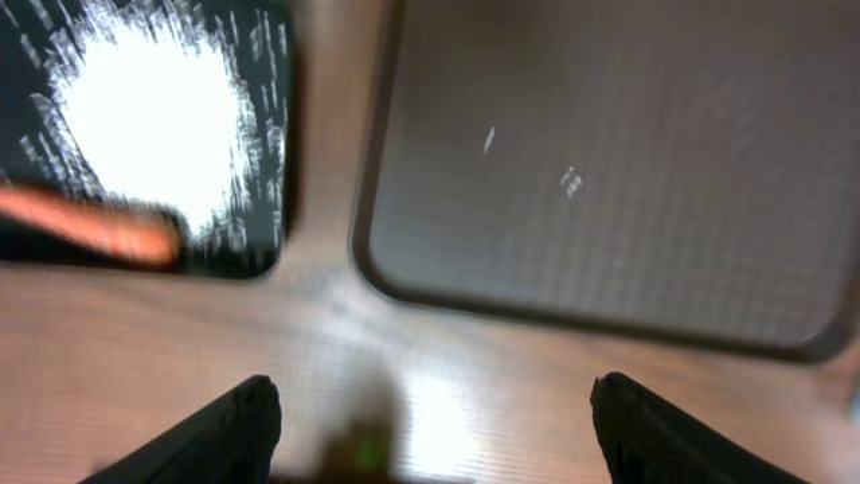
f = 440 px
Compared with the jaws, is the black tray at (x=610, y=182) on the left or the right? right
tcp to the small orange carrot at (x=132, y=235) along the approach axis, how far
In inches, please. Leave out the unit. 7.6
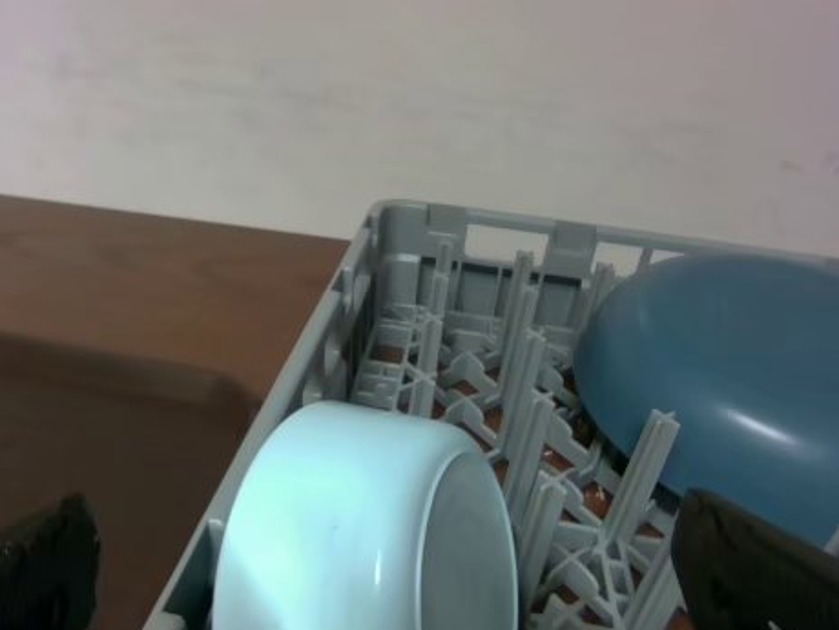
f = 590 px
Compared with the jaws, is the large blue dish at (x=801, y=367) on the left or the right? right
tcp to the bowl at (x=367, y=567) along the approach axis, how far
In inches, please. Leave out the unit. 1.4
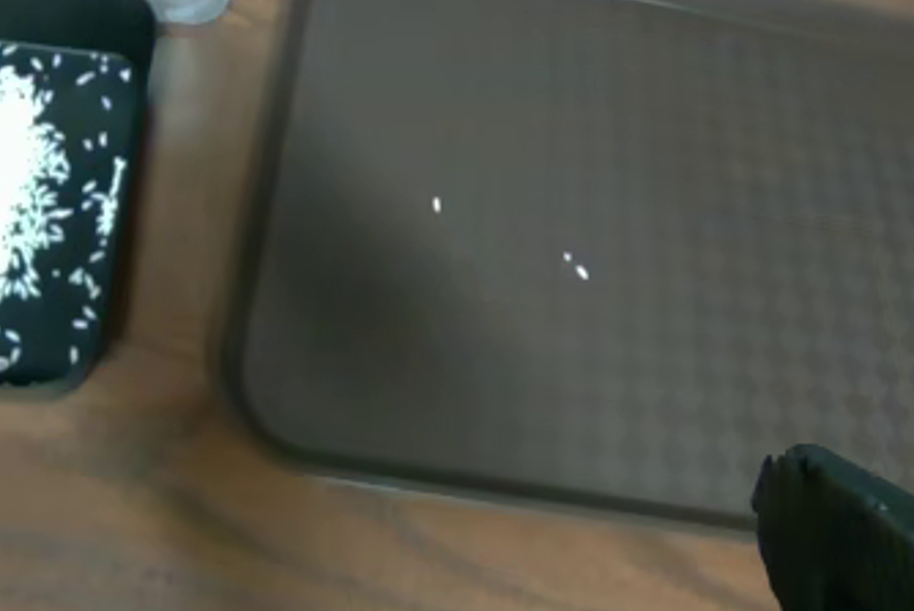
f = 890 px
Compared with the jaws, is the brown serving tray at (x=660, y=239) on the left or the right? right
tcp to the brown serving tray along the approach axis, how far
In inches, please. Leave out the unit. 11.6
